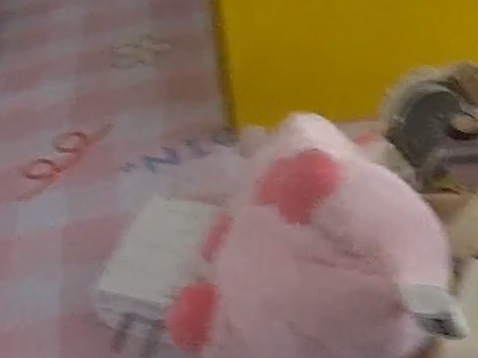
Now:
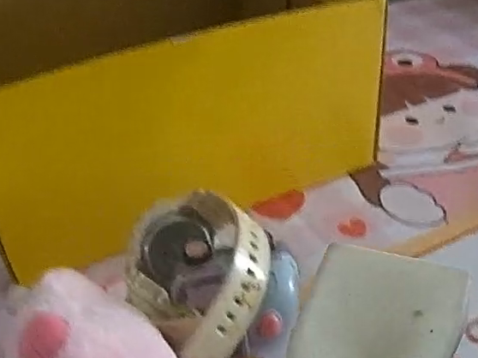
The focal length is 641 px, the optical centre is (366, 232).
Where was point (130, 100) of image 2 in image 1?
out of view
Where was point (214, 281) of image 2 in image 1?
out of view
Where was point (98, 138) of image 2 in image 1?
out of view
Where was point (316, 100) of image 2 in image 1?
out of view
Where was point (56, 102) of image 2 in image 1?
out of view
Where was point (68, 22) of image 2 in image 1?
out of view
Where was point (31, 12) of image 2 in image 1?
out of view
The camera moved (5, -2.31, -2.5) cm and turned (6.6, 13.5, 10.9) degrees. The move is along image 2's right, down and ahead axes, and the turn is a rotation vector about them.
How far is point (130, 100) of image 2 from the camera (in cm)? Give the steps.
Match in image 1: out of view, so can't triangulate
Estimated depth: about 29.3 cm
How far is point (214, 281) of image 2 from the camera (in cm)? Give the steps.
Match in image 1: out of view, so can't triangulate
Estimated depth: about 26.6 cm
